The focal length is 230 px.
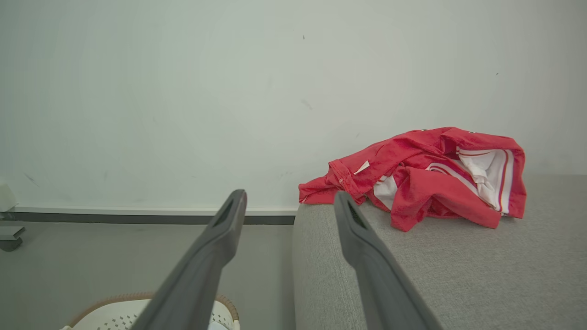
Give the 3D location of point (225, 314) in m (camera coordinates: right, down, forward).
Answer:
(-0.131, 0.256, 0.433)

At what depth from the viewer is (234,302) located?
57.7cm

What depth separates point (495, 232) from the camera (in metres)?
0.283

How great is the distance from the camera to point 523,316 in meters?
0.191

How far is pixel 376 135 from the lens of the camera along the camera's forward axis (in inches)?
26.97

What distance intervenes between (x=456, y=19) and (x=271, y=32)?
1.531 ft

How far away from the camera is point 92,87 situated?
58.1cm

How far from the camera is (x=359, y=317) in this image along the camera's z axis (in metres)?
0.227

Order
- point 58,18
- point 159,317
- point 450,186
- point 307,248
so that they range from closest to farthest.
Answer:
point 159,317 → point 450,186 → point 307,248 → point 58,18

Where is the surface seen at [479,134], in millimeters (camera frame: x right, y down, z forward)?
(265, -68, 307)

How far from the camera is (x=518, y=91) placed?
0.627 metres

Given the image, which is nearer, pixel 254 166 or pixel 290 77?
pixel 290 77

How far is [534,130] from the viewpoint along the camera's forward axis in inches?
27.18

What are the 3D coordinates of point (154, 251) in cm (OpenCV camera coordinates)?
(-44.2, 21.9, 70.9)

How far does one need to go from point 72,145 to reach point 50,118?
88 millimetres

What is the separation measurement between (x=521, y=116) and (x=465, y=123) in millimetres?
189

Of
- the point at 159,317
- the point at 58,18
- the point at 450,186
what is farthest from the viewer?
the point at 58,18

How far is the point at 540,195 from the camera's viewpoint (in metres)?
0.353

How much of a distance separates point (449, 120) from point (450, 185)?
0.522 meters

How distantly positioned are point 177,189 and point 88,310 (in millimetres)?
423

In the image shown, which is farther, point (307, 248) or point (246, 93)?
point (246, 93)

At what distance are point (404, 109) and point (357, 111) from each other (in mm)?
138

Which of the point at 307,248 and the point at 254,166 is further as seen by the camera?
the point at 254,166
